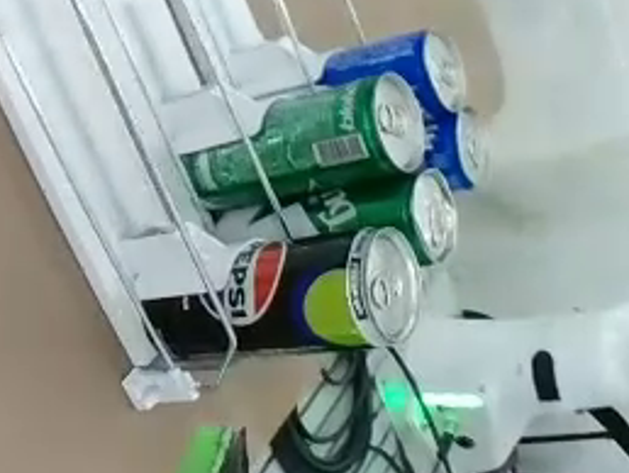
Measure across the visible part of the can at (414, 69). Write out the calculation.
Actual size ≈ 7.0 cm
Endpoints: (351, 49), (465, 85)
Size in pixels = √((465 - 351)² + (85 - 49)²) = 120 px
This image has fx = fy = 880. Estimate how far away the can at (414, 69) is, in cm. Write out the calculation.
Depth = focal length · actual size / size in pixels = 880 · 7.0 / 120 = 51.3 cm
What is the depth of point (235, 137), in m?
0.465
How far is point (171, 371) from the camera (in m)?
0.438
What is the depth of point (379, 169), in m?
0.437
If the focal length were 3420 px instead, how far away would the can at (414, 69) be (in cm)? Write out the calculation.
Depth = focal length · actual size / size in pixels = 3420 · 7.0 / 120 = 199.5 cm
